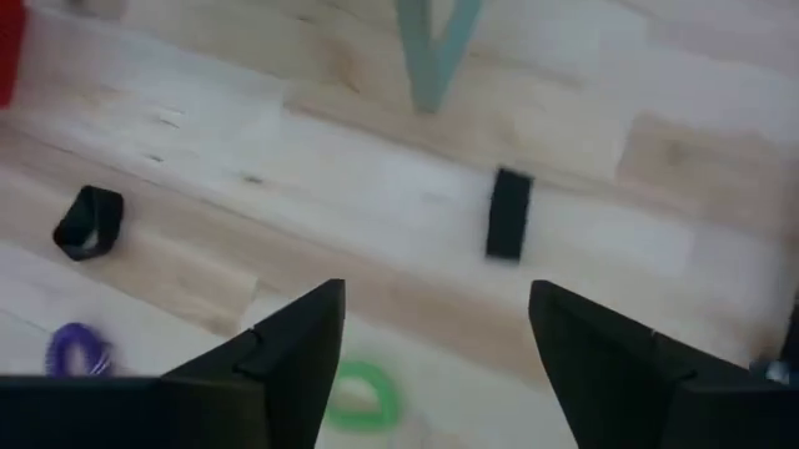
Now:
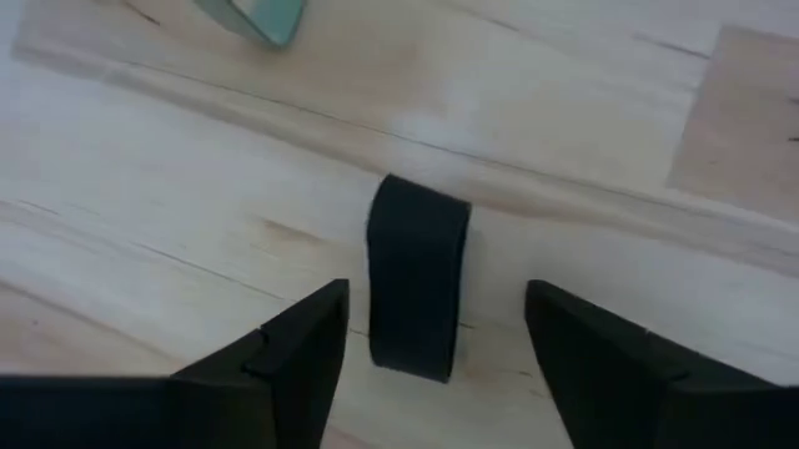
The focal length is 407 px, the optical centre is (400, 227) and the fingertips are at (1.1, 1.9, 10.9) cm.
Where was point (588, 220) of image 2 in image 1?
[582, 192]
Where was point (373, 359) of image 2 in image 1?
[487, 252]
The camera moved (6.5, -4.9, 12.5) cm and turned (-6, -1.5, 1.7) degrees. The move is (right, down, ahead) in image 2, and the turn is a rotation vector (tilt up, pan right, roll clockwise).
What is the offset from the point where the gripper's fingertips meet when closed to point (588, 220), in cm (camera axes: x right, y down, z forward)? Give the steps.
In image 1: (582, 192)
Lens distortion: small
Without the rotation = (582, 192) rotated by (6, 1.5, -1.7) degrees = (596, 142)
Parallax in y = 142 − 220 = -78 px
Pixels from centre = 142 − 227 = -85 px
Depth = (focal length × move down − pixels from centre × move ahead) ÷ parallax = (407 × (-4.9) − (-85) × 12.5) ÷ (-78) = (-1994.3 − (-1062.5)) ÷ (-78) = -931.8 ÷ (-78) = 11.9 cm
Right of the camera = (x − centre x) × depth ÷ focal length = (588 − 400) × 11.9 ÷ 407 = 5.5 cm
Down from the camera = (y − centre y) × depth ÷ focal length = (220 − 227) × 11.9 ÷ 407 = -0.2 cm
Offset = (right, down, depth) − fingertips = (5.5, -0.2, 11.9) − (1.1, 1.9, 10.9) = (4.4, -2.1, 1.0) cm
Between the fingers? no
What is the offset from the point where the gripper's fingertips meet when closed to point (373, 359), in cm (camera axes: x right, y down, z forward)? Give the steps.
In image 1: (487, 252)
Lens distortion: small
Without the rotation = (487, 252) rotated by (6, 1.5, -1.7) degrees = (498, 207)
Parallax in y = 207 − 359 = -152 px
Pixels from centre = 207 − 227 = -20 px
Depth = (focal length × move down − pixels from centre × move ahead) ÷ parallax = (407 × (-4.9) − (-20) × 12.5) ÷ (-152) = (-1994.3 − (-250)) ÷ (-152) = -1744.3 ÷ (-152) = 11.5 cm
Right of the camera = (x − centre x) × depth ÷ focal length = (373 − 400) × 11.5 ÷ 407 = -0.8 cm
Down from the camera = (y − centre y) × depth ÷ focal length = (359 − 227) × 11.5 ÷ 407 = 3.7 cm
Offset = (right, down, depth) − fingertips = (-0.8, 3.7, 11.5) − (1.1, 1.9, 10.9) = (-1.9, 1.8, 0.6) cm
Between the fingers? no
